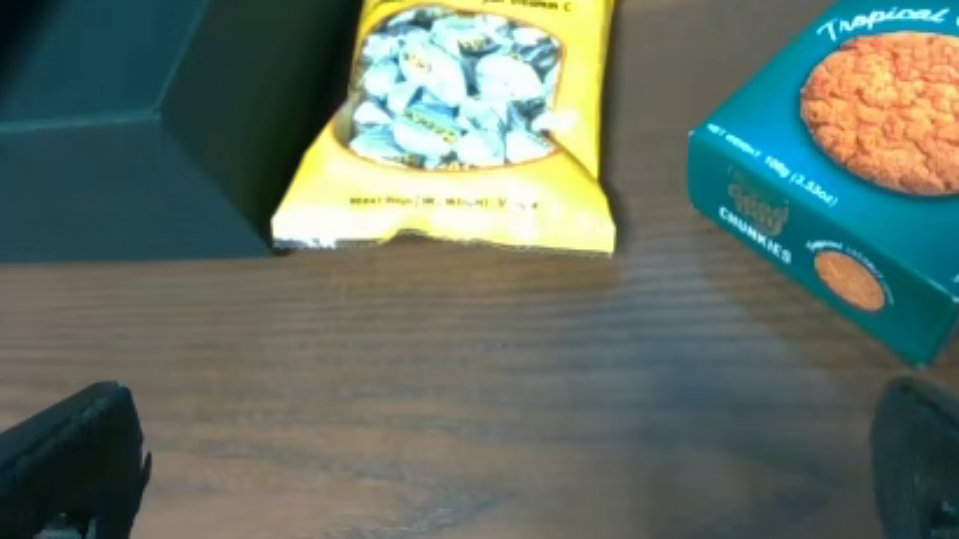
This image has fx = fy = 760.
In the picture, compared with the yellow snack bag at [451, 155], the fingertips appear lower.
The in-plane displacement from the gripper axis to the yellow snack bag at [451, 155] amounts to 1.5 centimeters to the left and 3.0 centimeters down.
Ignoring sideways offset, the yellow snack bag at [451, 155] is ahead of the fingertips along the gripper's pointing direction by 15.5 centimeters.
